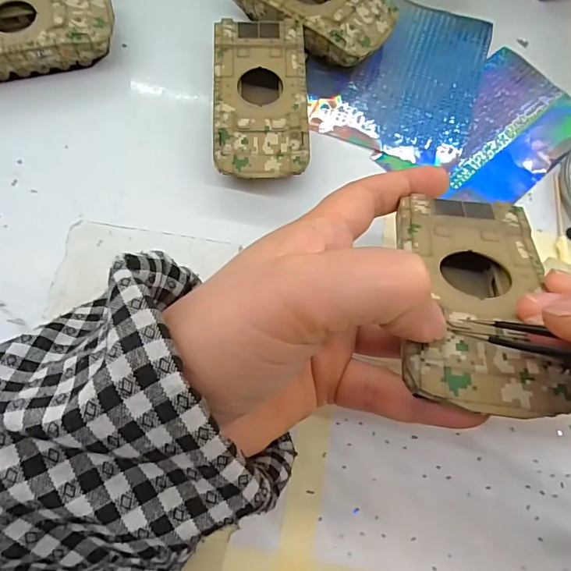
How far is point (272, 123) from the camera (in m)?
0.237
